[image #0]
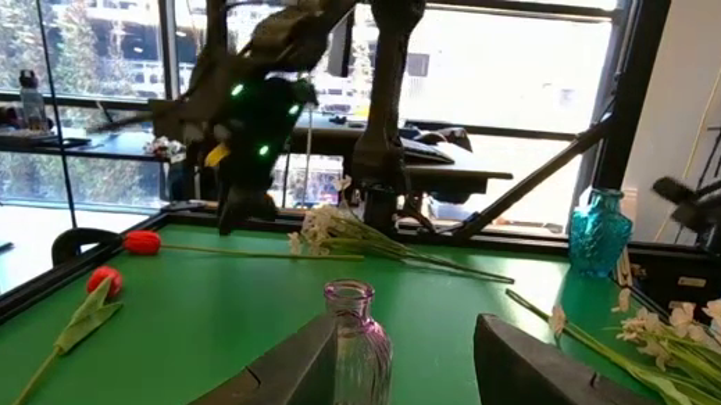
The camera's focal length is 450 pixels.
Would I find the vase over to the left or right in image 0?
right
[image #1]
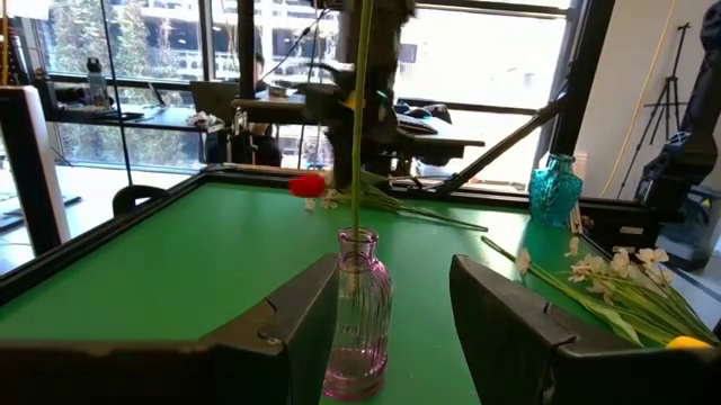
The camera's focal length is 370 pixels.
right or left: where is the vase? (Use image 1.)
right
